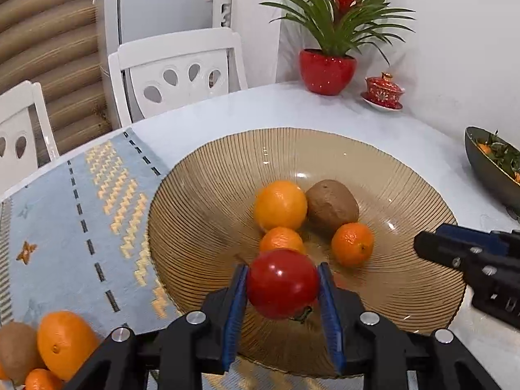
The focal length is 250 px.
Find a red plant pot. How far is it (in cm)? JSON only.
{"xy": [325, 76], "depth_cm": 57.8}
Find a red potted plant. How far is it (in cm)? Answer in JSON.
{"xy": [341, 22], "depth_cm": 46.4}
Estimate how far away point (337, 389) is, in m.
0.156
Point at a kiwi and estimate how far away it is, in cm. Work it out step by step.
Location: (332, 203)
Opposite edges: (308, 217), (351, 194)
Size in the image = sqrt((351 - 308)**2 + (217 - 194)**2) = 49 px
Real size ~ 5.1 cm
Depth = focal length * real size / size in the image = 250 * 5.1 / 49 = 26.0 cm
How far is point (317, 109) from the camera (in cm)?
54.9
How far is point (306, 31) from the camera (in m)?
0.627
